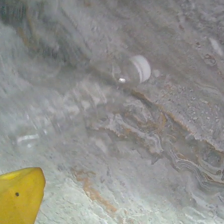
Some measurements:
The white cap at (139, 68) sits 18.1 centimeters from the gripper's fingertips.
